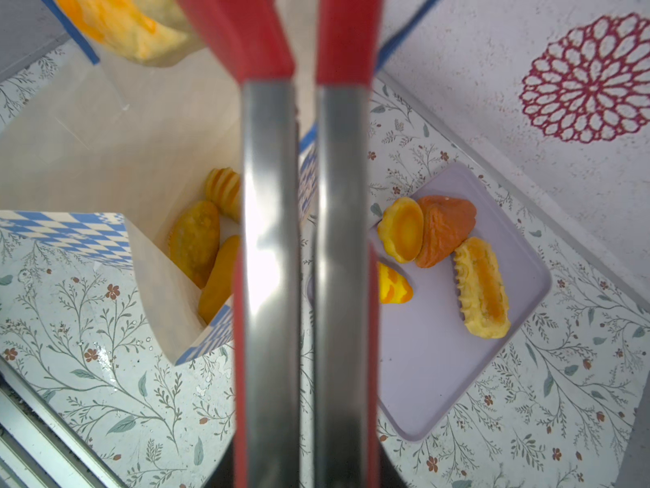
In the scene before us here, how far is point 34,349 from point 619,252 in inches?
38.12

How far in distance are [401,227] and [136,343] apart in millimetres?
402

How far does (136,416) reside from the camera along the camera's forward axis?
13.21 inches

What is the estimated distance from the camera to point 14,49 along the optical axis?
1.306 feet

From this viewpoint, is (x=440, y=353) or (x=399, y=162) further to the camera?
(x=399, y=162)

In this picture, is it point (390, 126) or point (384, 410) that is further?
point (390, 126)

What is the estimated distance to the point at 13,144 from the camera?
13.9 centimetres

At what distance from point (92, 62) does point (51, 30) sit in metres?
0.469

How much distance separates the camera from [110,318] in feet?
1.151

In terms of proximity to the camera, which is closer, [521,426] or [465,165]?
[521,426]

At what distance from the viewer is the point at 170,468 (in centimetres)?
33.3

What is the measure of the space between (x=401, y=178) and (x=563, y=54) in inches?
10.28

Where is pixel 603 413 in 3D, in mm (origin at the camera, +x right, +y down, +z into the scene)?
(457, 261, 490)

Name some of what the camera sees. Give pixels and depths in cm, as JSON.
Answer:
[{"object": "lilac tray", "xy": [445, 380], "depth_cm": 43.6}]

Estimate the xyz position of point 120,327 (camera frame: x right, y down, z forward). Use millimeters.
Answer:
(-278, 106, 352)

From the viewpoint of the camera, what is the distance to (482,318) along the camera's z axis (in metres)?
0.427

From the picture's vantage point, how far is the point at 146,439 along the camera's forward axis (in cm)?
33.3

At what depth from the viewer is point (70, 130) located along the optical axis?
16.7 centimetres
